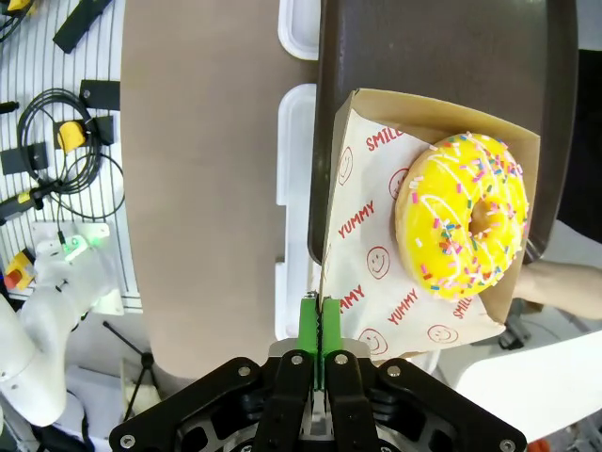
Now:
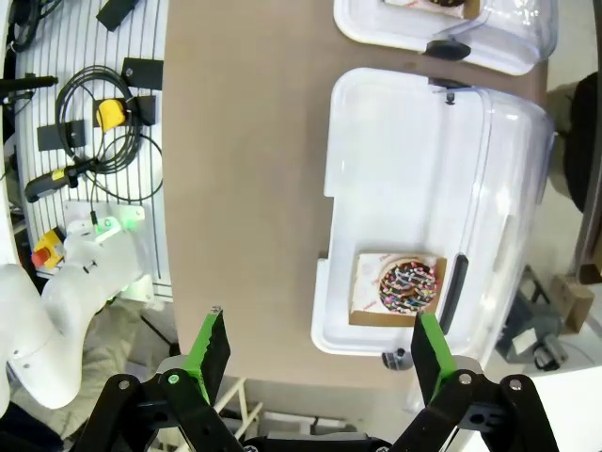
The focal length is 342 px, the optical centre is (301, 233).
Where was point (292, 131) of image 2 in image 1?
[243, 146]
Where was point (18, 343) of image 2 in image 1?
[4, 365]
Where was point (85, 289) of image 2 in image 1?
[59, 307]
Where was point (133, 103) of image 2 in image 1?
[92, 124]
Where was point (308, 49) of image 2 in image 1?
[254, 68]
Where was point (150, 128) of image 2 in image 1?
[109, 147]
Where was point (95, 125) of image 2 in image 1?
[56, 147]
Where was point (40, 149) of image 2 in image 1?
[5, 173]
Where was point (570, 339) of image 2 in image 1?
[533, 318]
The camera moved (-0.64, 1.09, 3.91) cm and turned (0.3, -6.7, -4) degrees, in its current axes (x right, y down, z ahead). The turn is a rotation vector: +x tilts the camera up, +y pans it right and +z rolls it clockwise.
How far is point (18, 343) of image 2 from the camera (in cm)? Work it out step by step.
Match in image 1: (4, 365)
Lens distortion: too large to triangulate
Depth by eye ≈ 33.1 cm
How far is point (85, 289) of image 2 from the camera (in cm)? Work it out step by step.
Match in image 1: (59, 307)
Lens distortion: too large to triangulate
Depth by eye ≈ 51.1 cm
